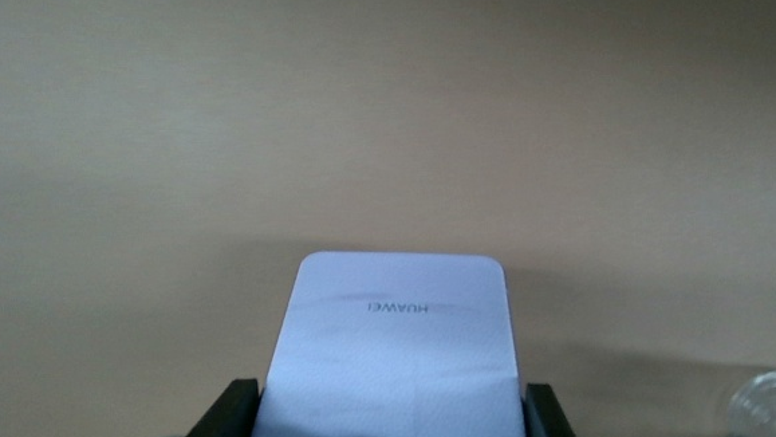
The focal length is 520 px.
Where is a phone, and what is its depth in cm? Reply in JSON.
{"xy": [393, 405], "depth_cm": 14.1}
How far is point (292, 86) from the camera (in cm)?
26.4
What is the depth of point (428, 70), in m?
0.268
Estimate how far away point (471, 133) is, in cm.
27.1
